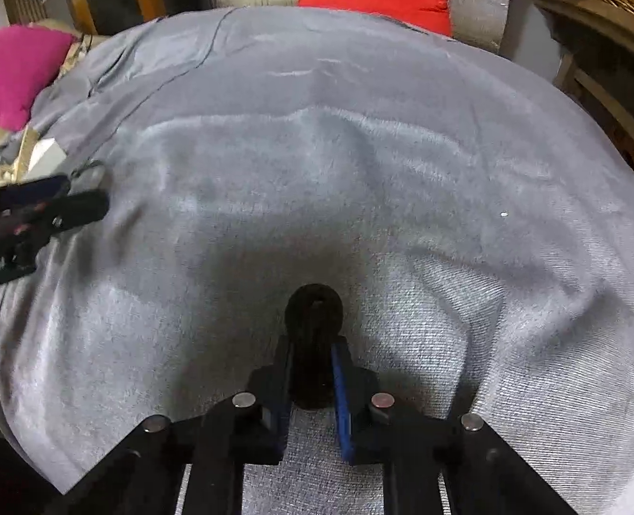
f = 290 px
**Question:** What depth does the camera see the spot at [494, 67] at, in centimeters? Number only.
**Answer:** 34.4

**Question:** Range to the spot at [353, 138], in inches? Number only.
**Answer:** 8.2

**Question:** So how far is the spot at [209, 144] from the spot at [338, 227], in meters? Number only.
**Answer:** 0.145

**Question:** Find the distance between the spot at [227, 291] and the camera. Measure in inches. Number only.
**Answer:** 5.8

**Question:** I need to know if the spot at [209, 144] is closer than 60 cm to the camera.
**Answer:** Yes.

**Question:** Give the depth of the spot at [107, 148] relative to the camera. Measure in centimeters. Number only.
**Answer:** 27.1

